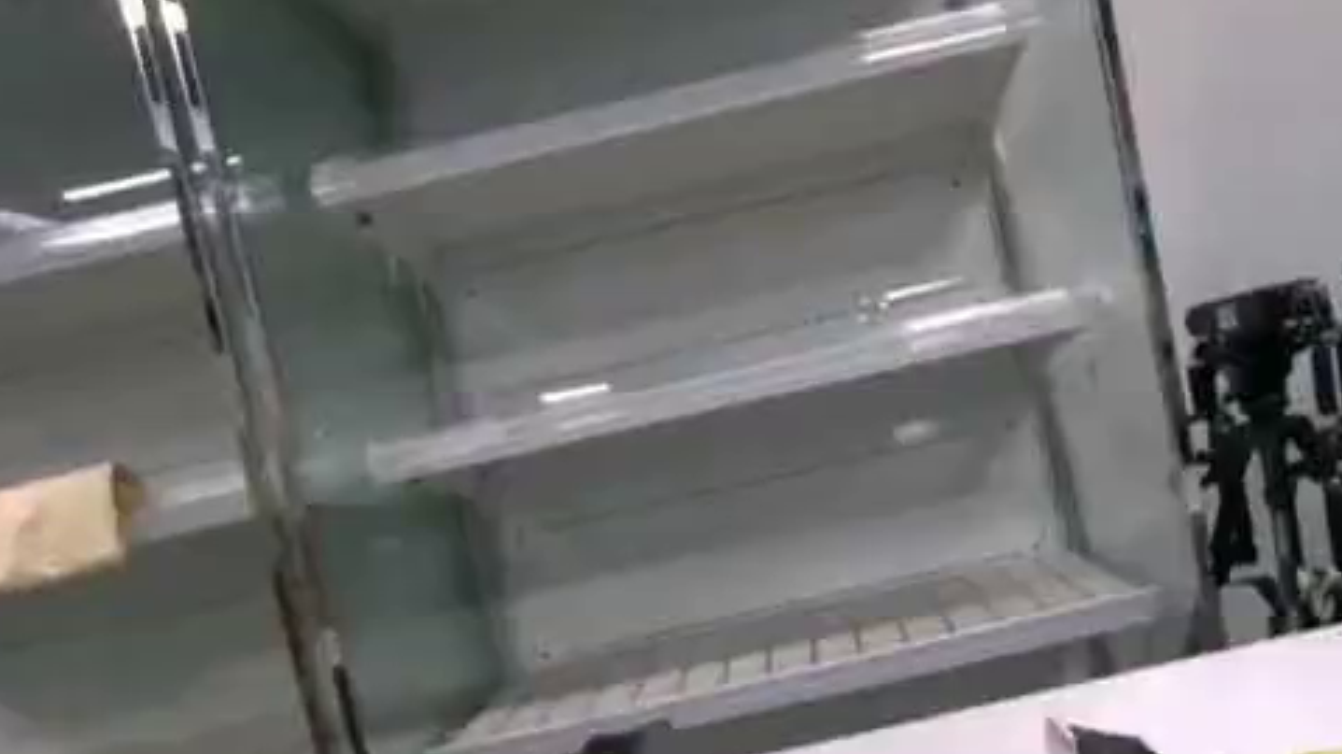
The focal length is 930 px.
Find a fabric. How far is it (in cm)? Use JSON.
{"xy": [40, 531], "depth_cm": 108.4}
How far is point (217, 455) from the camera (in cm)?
143.0
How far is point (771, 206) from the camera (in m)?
1.477
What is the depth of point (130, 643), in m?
1.440
